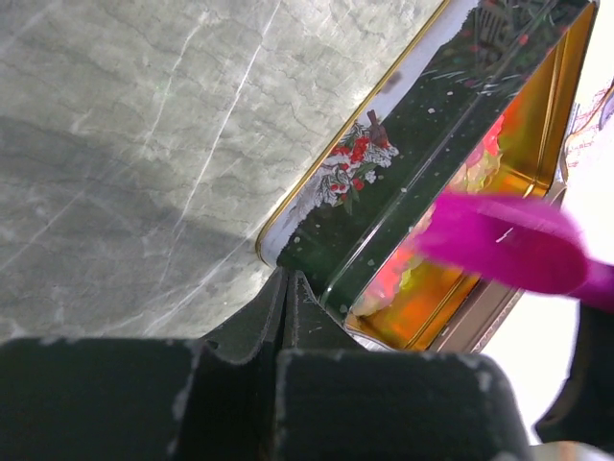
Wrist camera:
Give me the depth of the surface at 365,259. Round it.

14 cm

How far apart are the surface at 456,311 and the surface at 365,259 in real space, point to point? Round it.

17 cm

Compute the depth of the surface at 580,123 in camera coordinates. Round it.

47 cm

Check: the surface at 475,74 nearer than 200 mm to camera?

yes

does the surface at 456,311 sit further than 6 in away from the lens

yes

